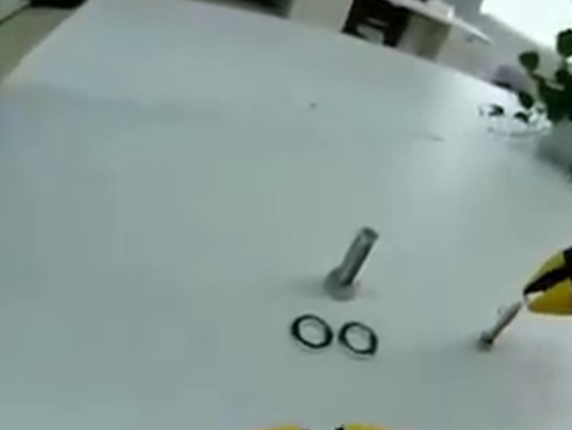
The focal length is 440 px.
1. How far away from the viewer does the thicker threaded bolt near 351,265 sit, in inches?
14.7 in
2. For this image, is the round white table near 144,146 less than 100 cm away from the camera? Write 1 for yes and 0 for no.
1
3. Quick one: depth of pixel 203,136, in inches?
21.1 in
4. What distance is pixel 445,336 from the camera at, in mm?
378 mm
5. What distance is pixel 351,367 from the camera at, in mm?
327 mm
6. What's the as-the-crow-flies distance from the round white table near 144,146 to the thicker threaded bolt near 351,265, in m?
0.279 m
